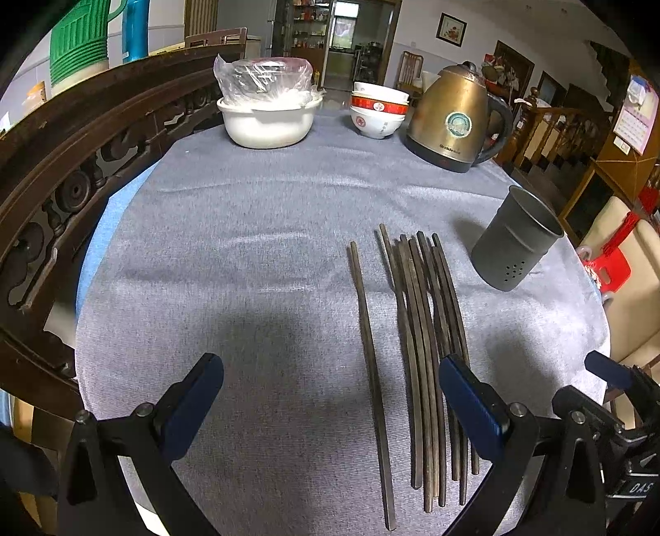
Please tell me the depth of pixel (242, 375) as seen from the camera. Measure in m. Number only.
0.173
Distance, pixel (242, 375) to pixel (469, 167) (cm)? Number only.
54.4
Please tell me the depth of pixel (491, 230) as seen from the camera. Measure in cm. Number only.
23.2
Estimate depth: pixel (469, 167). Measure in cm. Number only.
43.4
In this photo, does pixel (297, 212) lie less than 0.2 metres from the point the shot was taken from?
no
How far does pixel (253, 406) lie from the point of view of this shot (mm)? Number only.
161
